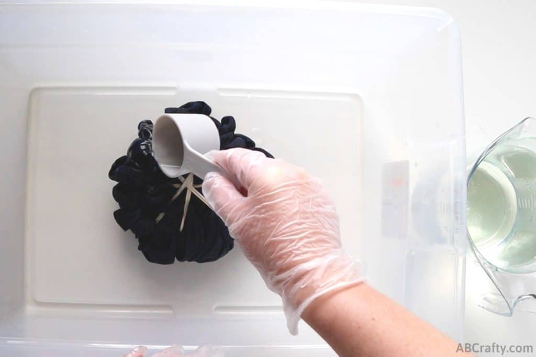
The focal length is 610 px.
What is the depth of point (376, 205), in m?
0.693
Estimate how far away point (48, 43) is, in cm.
64.9
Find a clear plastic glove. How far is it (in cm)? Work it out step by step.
Pixel: (281, 227)
Edges: (225, 150), (328, 291)
Size in pixels = sqrt((328 - 225)^2 + (291 - 150)^2) = 175 px
True size: about 14.6 cm
Distance from the camera = focal length * true size / size in pixels = 610 * 14.6 / 175 = 50.9 cm
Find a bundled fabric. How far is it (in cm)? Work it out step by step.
Pixel: (171, 199)
Edges: (171, 262), (172, 108)
Size in pixels = sqrt((172 - 171)^2 + (262 - 108)^2) = 154 px
True size: about 16.0 cm
Distance from the camera = focal length * true size / size in pixels = 610 * 16.0 / 154 = 63.4 cm
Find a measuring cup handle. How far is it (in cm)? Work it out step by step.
Pixel: (211, 168)
Edges: (190, 153), (241, 185)
Size in pixels = sqrt((241 - 190)^2 + (185 - 153)^2) = 60 px
True size: about 5.4 cm
Distance from the camera = focal length * true size / size in pixels = 610 * 5.4 / 60 = 54.9 cm
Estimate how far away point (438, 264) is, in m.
0.606
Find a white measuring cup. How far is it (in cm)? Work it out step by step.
Pixel: (187, 146)
Edges: (155, 123), (239, 185)
Size in pixels = sqrt((239 - 155)^2 + (185 - 123)^2) = 104 px
True size: about 10.1 cm
Distance from the camera = focal length * true size / size in pixels = 610 * 10.1 / 104 = 59.2 cm
